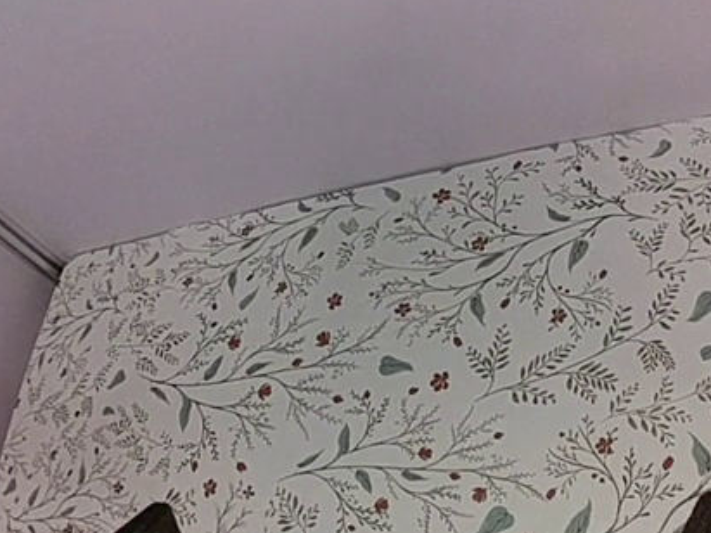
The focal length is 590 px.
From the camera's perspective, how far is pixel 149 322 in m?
0.672

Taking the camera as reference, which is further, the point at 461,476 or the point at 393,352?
the point at 393,352

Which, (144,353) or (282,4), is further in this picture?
(144,353)

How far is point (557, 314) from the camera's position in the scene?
449 mm

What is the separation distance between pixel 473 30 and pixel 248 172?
0.981 ft

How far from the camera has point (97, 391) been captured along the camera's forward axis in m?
0.652

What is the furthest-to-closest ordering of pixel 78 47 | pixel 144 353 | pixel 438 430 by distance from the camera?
pixel 144 353
pixel 78 47
pixel 438 430

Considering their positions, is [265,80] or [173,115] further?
[173,115]

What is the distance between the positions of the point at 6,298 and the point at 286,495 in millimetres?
575

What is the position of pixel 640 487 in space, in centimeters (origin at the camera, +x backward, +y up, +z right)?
(-34.9, -15.3, 18.9)

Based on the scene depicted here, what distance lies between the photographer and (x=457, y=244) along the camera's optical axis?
0.531 meters

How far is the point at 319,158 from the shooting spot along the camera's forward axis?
0.609 metres

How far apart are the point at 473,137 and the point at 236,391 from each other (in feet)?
1.104

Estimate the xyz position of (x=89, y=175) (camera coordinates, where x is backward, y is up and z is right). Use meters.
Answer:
(-0.679, 0.108, -0.333)

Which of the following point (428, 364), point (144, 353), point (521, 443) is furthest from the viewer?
point (144, 353)

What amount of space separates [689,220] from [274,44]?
1.270ft

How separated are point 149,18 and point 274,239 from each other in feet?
0.895

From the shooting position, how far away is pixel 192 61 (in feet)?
1.698

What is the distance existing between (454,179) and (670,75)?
0.767ft

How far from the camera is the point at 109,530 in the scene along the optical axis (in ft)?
1.757

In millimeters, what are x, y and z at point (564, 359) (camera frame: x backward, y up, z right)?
(-426, -72, 158)

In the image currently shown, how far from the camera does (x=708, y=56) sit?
42.4 cm

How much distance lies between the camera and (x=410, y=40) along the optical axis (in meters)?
0.471
